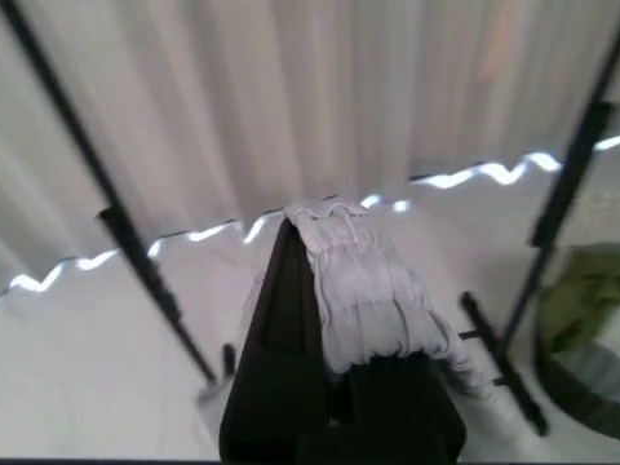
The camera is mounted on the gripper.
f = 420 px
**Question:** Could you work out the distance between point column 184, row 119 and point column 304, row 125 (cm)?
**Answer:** Best guess: 38.3 centimetres.

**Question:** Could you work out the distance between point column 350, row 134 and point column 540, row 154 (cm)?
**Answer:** Best guess: 82.7 centimetres.

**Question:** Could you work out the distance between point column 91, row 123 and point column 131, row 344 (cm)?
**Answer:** Best guess: 69.5 centimetres.

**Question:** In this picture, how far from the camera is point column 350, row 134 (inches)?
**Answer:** It's 54.0 inches away.

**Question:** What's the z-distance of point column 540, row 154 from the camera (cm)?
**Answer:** It's about 168.7 centimetres away.

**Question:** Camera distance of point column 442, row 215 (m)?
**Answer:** Point column 442, row 215 sits about 1.555 metres away.

